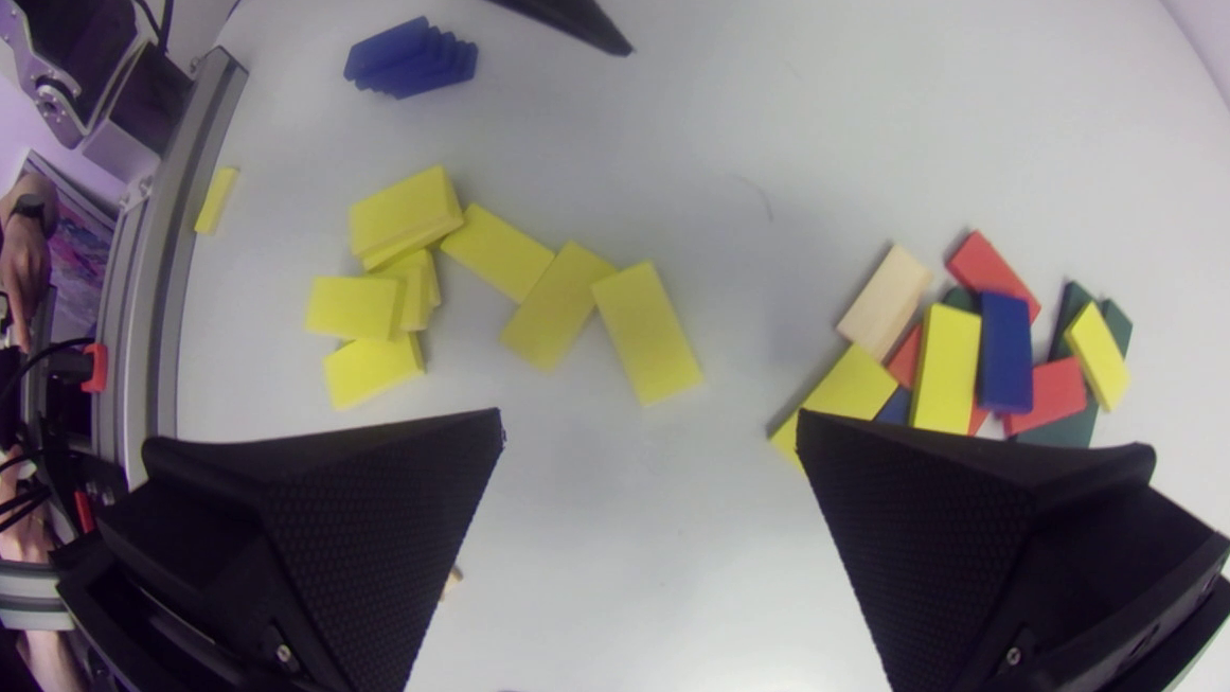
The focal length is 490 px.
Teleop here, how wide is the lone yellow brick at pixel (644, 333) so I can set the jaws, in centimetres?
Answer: approximately 2.1 centimetres
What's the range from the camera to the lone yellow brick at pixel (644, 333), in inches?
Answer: approximately 5.9 inches
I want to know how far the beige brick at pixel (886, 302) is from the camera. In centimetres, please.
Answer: approximately 14.9 centimetres
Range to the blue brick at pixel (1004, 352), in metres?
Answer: approximately 0.129 metres
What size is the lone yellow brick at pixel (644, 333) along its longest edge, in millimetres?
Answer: approximately 42 millimetres
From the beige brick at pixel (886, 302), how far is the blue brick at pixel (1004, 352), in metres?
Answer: approximately 0.046 metres
